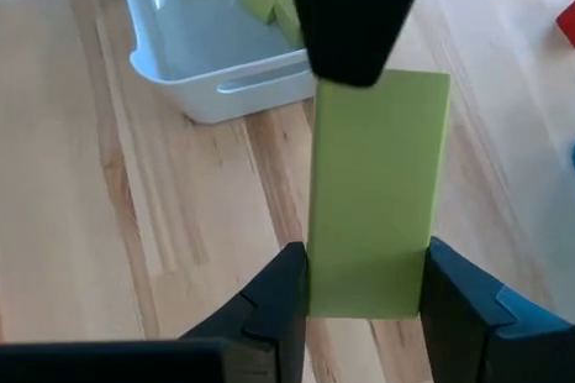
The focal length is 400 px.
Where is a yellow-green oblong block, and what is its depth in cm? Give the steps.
Location: (376, 188)
Edge pixels: (311, 190), (435, 198)
Apparent size = √((435 − 311)² + (198 − 190)²) = 124 px
Real size ≈ 3.0 cm
Depth = focal length × real size / apparent size = 400 × 3.0 / 124 = 9.7 cm
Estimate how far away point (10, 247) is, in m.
0.260
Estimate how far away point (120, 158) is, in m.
0.278
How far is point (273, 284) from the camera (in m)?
0.078
